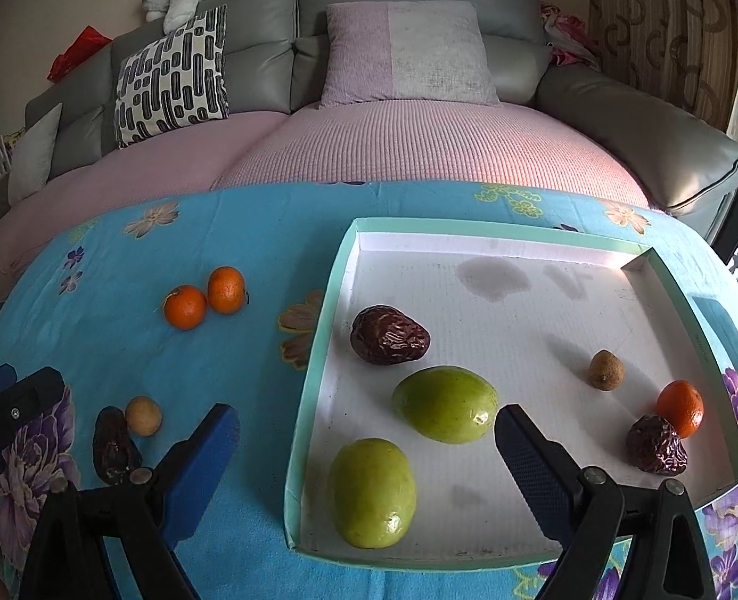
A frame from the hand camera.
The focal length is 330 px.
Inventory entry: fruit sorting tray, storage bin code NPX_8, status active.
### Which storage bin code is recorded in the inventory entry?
NPX_8

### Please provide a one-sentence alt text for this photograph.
Assorted fruits lie on a blue floral tablecloth and in a shallow box, with dark gripper jaws in the foreground and a sofa behind.

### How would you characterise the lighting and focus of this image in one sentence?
The scene is adequately lit with soft shadows, and the items on the table appear reasonably sharp.

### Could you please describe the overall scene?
A table covered with a blue floral cloth holds several small fruits, some lying directly on the cloth and others inside a shallow white container with a pale green rim. Black gripper parts with blue inner surfaces extend into the foreground. Behind the table is a grey sofa with pink covers and patterned and plain cushions.

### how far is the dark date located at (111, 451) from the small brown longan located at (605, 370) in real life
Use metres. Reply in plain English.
About 0.295 m, straight-line.

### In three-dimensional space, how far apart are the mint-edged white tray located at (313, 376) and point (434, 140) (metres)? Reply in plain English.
Best guess: 0.406 m.

